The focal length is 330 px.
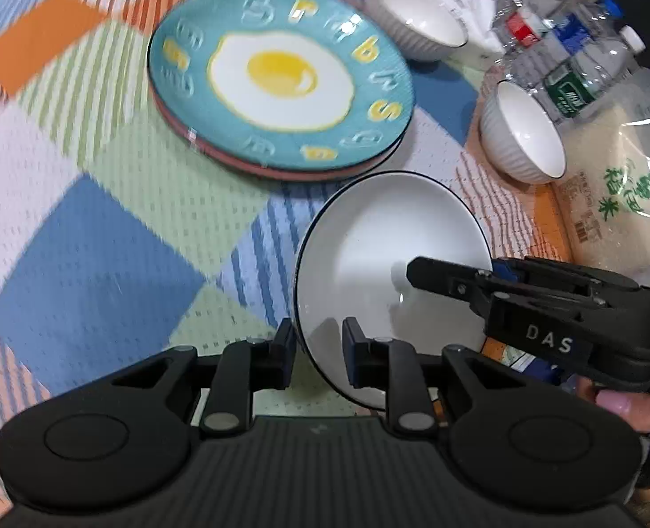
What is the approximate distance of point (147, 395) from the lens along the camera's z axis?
0.213 feet

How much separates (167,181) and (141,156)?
0.093ft

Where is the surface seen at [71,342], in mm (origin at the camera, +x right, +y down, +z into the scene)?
(-150, 49, 151)

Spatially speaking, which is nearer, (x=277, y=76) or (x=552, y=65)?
(x=277, y=76)

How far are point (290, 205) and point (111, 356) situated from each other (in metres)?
0.153

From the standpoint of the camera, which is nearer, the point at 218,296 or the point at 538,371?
the point at 218,296

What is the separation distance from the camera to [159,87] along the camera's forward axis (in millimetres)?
156

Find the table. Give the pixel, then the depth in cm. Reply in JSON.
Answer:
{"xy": [90, 249], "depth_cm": 16.7}

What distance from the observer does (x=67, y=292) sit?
0.156 meters

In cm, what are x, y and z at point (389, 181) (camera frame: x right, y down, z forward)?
(3.5, -4.4, 17.4)

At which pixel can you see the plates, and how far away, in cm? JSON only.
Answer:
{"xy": [282, 85], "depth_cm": 21.4}

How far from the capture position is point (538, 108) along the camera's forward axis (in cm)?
29.8

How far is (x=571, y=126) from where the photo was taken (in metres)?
0.314

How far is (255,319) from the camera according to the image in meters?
0.198

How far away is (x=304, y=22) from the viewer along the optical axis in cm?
23.3

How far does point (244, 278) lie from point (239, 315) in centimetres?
2.3

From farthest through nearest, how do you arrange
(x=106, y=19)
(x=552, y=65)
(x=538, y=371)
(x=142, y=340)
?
(x=552, y=65) → (x=538, y=371) → (x=106, y=19) → (x=142, y=340)

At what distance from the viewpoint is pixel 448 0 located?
0.303m

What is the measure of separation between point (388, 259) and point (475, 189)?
0.169 meters
